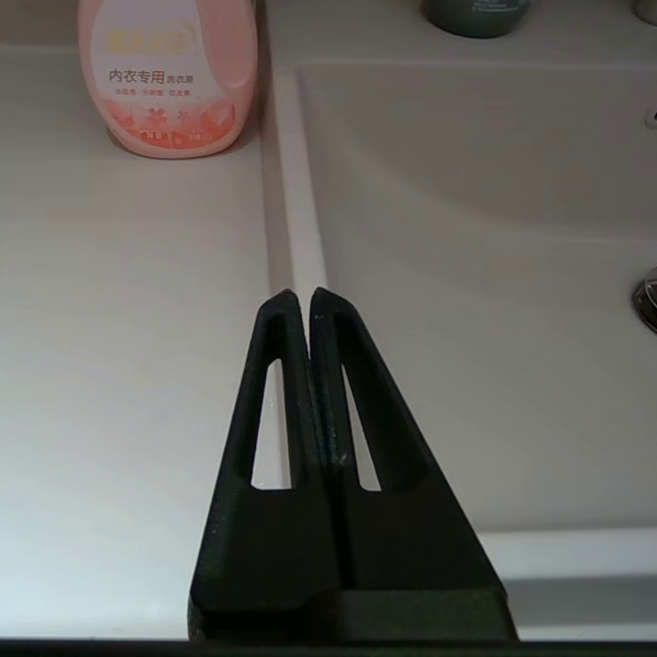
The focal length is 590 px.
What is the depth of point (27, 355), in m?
0.344
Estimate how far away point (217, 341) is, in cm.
35.3
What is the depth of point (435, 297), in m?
0.436
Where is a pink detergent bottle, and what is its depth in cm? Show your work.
Pixel: (167, 48)
Edge pixels: (86, 79), (255, 79)
Size in pixels = 255 - 86 = 169 px
True size ≈ 11.4 cm
Distance from the camera = focal length * true size / size in pixels = 590 * 11.4 / 169 = 39.8 cm
